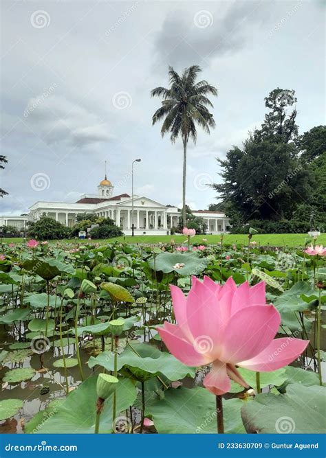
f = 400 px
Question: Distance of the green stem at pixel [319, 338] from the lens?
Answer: 97.0 centimetres.

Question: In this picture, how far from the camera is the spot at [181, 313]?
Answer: Approximately 77.5 centimetres.

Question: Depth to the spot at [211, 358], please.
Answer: Around 76.8 centimetres.

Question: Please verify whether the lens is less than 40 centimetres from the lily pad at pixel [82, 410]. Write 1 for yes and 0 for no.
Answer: 0

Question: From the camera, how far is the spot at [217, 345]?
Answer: About 76.6 centimetres.

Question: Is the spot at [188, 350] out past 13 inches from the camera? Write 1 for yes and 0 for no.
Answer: 1

